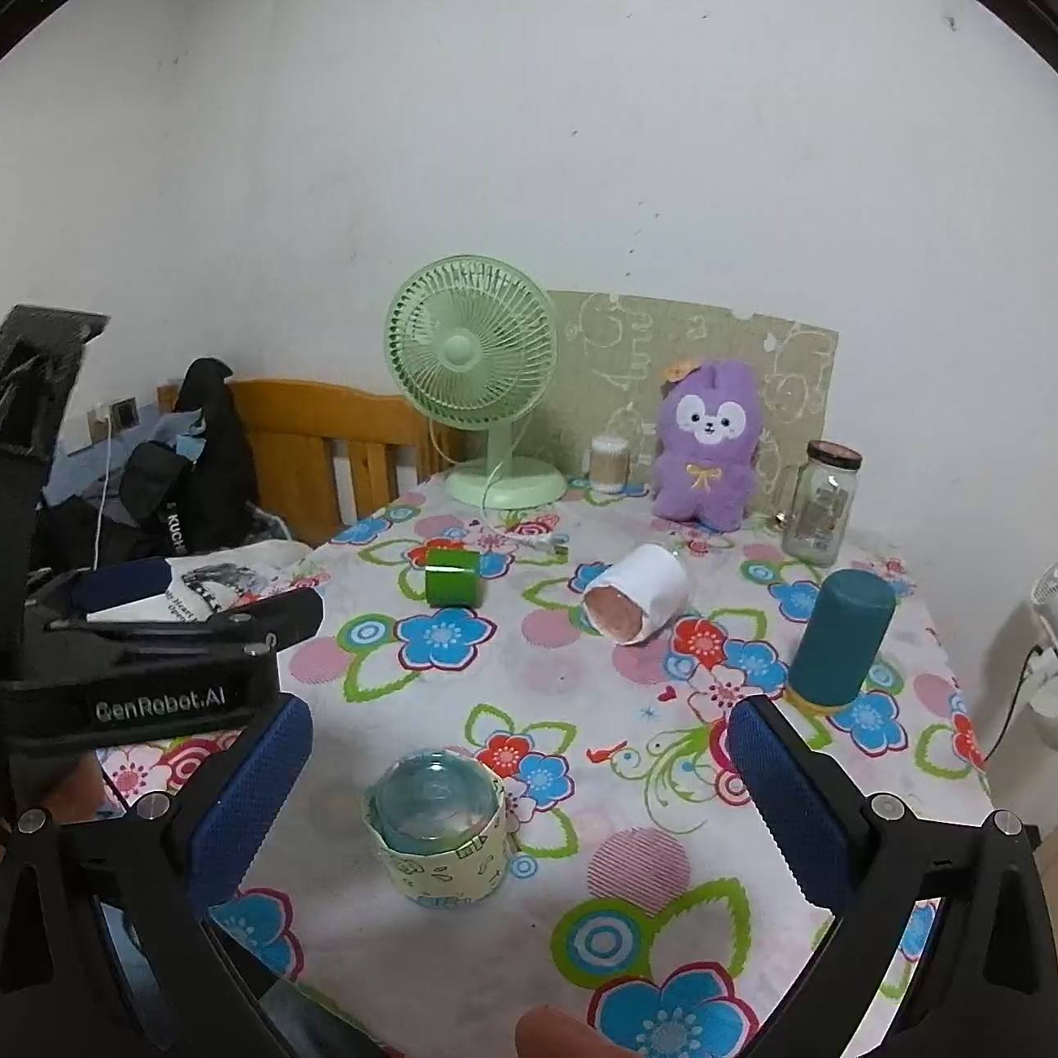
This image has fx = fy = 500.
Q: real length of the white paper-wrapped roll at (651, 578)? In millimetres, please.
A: It's about 93 millimetres long.
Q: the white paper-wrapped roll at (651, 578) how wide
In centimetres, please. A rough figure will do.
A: Just about 6 centimetres.
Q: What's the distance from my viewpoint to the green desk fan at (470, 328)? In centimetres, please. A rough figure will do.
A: That's 52 centimetres.
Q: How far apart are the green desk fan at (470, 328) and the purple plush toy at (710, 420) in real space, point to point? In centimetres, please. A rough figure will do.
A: Best guess: 32 centimetres.
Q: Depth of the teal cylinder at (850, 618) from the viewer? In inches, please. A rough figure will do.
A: About 12 inches.
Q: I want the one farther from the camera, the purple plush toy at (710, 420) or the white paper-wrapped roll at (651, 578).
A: It would be the purple plush toy.
